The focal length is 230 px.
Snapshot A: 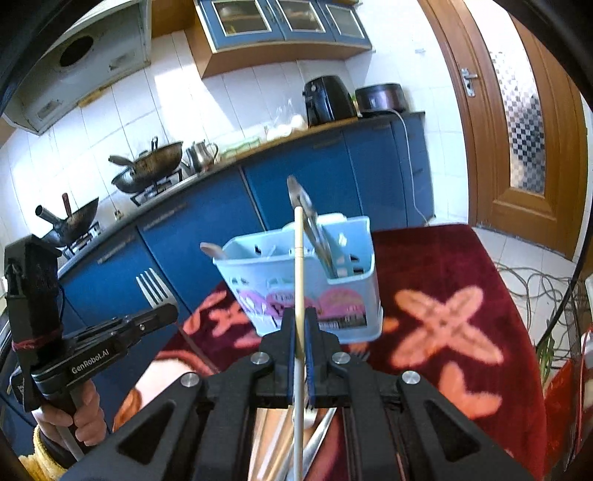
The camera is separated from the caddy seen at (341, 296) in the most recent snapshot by 23.5 cm.
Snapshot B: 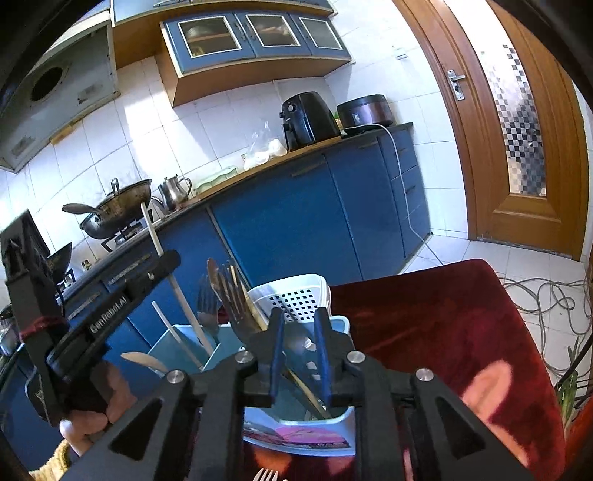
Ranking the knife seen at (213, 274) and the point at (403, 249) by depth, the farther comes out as the point at (403, 249).
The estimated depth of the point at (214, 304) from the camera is 18.2 cm.
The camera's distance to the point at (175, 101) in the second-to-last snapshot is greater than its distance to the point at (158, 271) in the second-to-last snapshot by 21.5 cm.
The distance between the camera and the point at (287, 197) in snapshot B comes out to 73.4 cm.
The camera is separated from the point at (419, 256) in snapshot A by 36.1 cm.
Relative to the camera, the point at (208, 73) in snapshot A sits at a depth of 81.9 cm.
